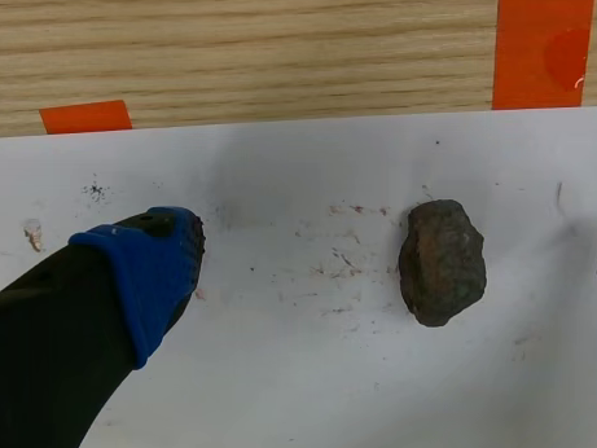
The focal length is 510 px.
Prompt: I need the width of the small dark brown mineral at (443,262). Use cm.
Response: 2.0 cm

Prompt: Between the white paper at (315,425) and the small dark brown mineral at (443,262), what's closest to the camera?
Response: the small dark brown mineral

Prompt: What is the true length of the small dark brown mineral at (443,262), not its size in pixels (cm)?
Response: 3.0 cm

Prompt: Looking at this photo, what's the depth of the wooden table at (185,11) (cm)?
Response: 11.1 cm

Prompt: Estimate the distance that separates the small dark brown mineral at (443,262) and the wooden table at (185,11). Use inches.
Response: 3.1 in

